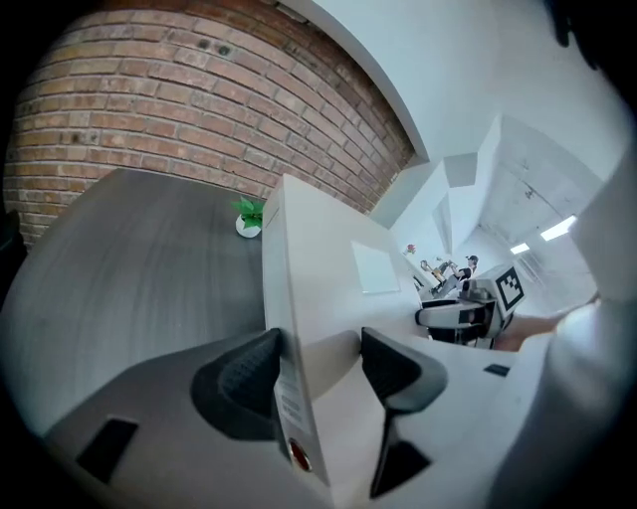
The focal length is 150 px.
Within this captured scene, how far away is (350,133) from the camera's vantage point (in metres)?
0.553

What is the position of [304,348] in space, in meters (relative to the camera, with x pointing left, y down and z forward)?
(0.008, 0.050, 0.073)

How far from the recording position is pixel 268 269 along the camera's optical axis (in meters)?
0.103

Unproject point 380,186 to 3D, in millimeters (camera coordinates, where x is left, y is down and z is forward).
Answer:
(-395, -443, 860)

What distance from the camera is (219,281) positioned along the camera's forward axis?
0.226 meters

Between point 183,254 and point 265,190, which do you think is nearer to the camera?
point 183,254

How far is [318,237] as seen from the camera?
0.107 m

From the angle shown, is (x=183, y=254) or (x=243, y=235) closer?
(x=183, y=254)

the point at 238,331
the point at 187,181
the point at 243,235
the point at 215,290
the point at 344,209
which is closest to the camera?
the point at 344,209

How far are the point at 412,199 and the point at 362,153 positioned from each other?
0.412 m

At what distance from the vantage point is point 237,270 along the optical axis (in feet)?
0.868

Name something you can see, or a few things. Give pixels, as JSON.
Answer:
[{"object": "strip sticker", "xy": [291, 403]}]

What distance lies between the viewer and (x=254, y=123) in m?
0.387

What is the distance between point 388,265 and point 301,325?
107 mm

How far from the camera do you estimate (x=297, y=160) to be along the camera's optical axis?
551 mm

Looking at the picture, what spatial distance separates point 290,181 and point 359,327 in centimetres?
12.7

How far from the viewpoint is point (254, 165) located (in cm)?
48.9

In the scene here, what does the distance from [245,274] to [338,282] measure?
22.7cm
